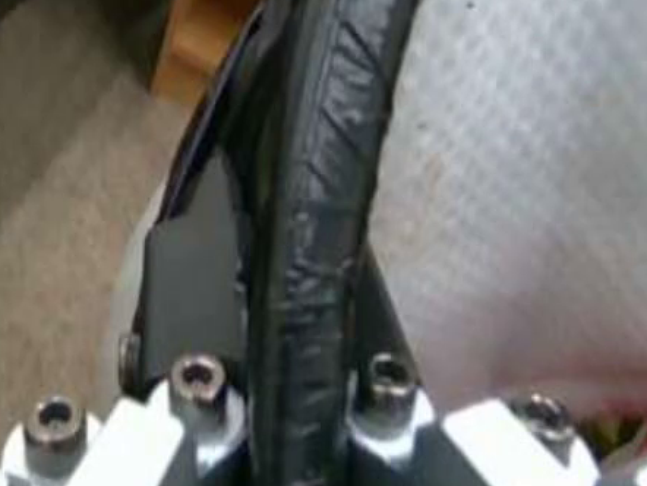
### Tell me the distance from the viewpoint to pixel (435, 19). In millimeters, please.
I'd say 118 mm.

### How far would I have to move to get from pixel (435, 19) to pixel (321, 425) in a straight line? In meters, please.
It comes to 0.056 m.

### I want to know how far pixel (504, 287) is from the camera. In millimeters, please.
145 mm, roughly.

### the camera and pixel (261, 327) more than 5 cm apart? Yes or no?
Yes.

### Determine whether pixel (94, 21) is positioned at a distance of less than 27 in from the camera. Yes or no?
No.

